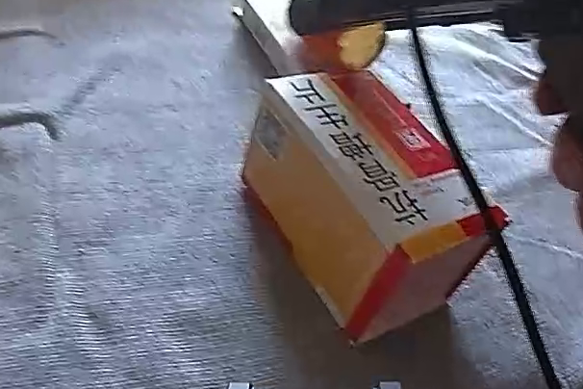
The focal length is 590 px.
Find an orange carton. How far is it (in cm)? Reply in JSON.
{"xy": [368, 202], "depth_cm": 17.1}
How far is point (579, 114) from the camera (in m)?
0.164
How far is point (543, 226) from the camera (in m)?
0.263
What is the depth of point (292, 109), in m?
0.188
